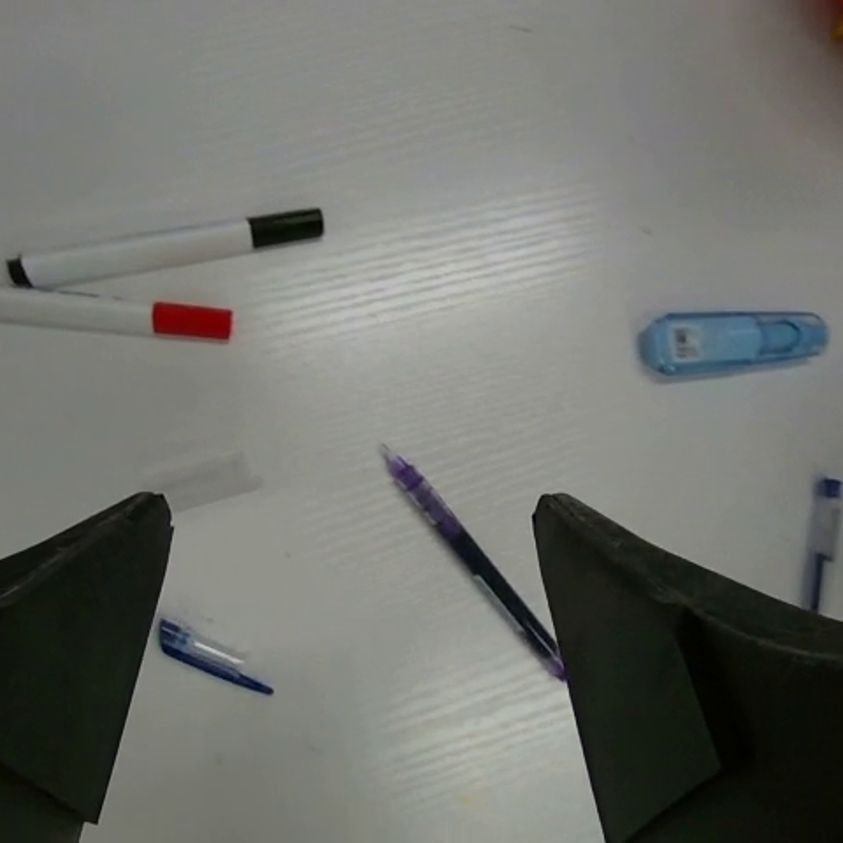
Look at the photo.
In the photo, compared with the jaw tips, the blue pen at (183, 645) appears lower.
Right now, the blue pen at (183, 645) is 145 mm from the gripper tips.
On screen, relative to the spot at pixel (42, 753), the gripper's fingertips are higher.
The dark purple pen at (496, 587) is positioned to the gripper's right.
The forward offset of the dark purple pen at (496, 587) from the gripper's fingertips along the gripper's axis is 45 mm.
